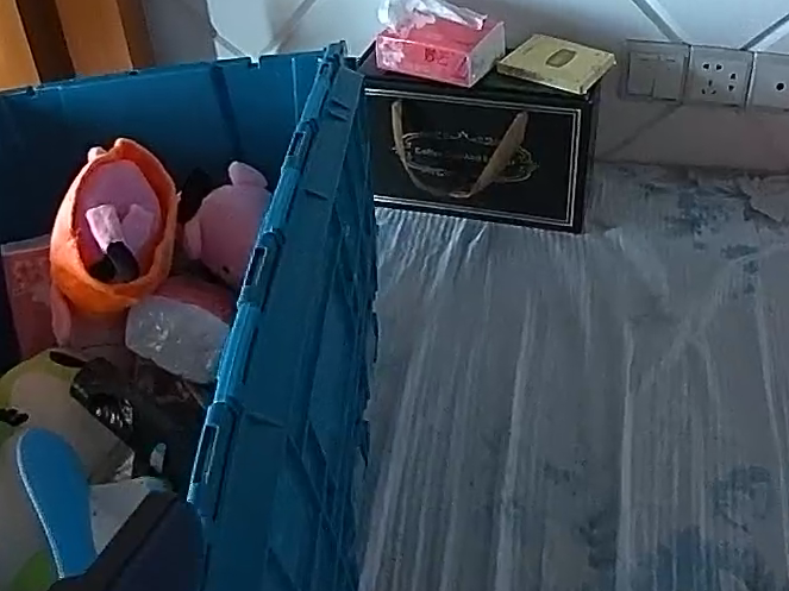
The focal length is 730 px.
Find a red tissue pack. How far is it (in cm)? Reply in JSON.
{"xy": [444, 42], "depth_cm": 75.1}
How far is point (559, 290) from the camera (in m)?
0.801
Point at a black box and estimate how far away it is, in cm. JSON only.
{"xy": [480, 152], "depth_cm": 83.4}
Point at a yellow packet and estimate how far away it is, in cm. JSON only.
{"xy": [557, 63], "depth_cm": 80.8}
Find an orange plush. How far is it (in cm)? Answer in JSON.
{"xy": [111, 230], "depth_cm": 44.8}
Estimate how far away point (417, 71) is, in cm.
77.2
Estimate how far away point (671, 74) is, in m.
0.933
